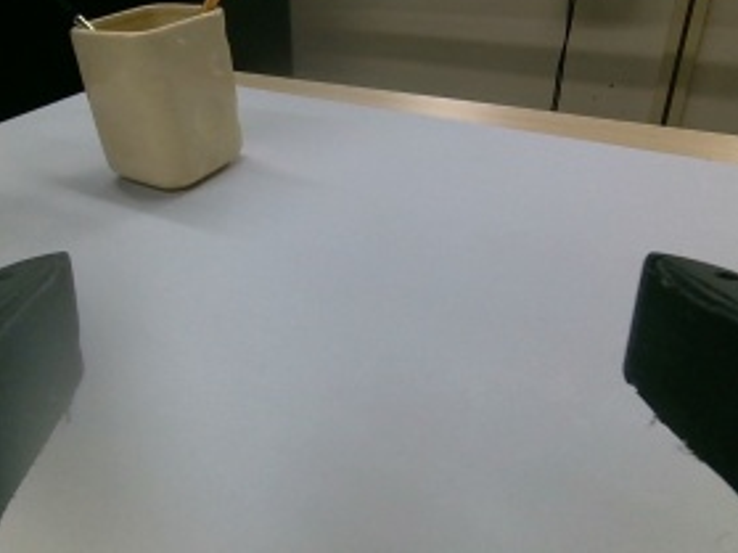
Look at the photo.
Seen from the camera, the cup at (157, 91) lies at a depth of 35.9 centimeters.
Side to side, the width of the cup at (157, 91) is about 9.9 centimeters.
